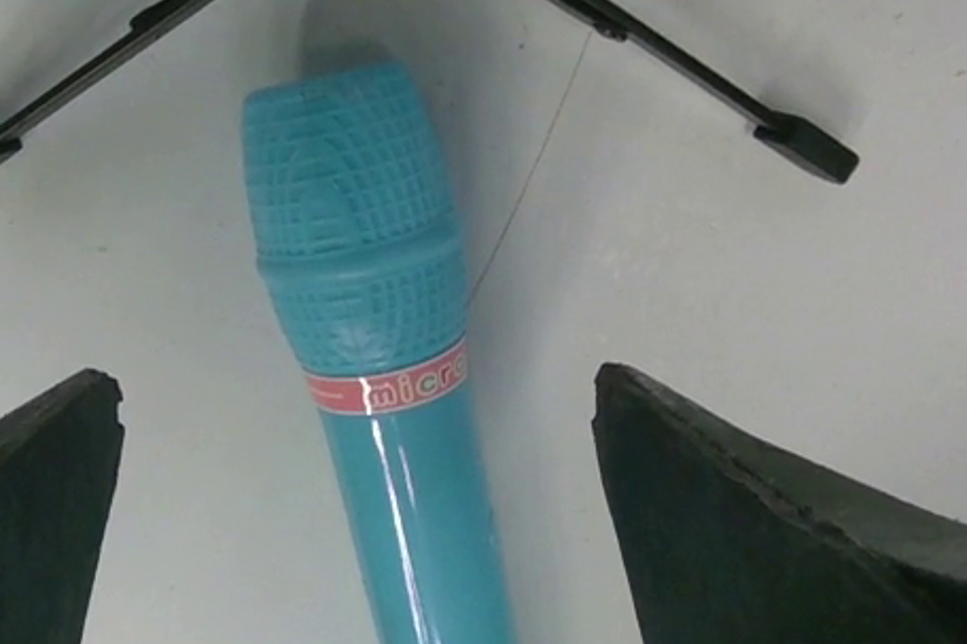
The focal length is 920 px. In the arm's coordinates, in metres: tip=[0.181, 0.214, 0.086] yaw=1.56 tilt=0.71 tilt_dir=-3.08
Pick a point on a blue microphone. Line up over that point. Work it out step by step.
Blue microphone: pixel (346, 183)
Spot straight below the gripper: (372, 316)
Gap right in the image ≈ -0.004 m
Gap up in the image ≈ 0.027 m
Image right, in the arm's axes = (cos(yaw), sin(yaw)) = (cos(1.56), sin(1.56)) = (0.011, 1.000)
Image up, in the arm's axes = (-sin(yaw), cos(yaw)) = (-1.000, 0.011)
Move = gap right × image right + gap up × image up = -0.004 × (0.011, 1.000) + 0.027 × (-1.000, 0.011) = (-0.027, -0.004) m
Target = tip + move = (0.181, 0.214) + (-0.027, -0.004) = (0.154, 0.210) m
Distance to move = √((-0.027)² + (-0.004)²) = 0.027 m
Lined up already (within 0.02 m)? 0.027 ≥ 0.02, so no
